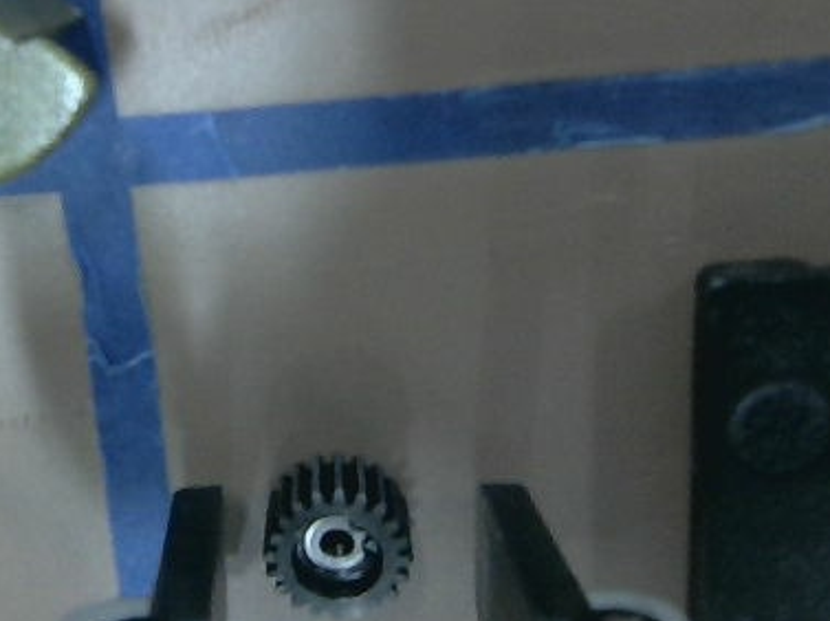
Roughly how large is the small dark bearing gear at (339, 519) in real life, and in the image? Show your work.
True size ≈ 2.4 cm
Edges: (339, 456), (339, 613)
Size in pixels = 613 − 456 = 157 px
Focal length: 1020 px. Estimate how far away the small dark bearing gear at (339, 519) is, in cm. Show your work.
Depth = focal length × true size ÷ size in pixels = 1020 × 2.4 ÷ 157 = 15.6 cm
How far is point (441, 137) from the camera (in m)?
0.142
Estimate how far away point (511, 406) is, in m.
0.151
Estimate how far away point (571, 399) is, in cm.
15.0
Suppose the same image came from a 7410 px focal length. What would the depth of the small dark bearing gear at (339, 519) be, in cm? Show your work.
Depth = focal length × true size ÷ size in pixels = 7410 × 2.4 ÷ 157 = 113.3 cm
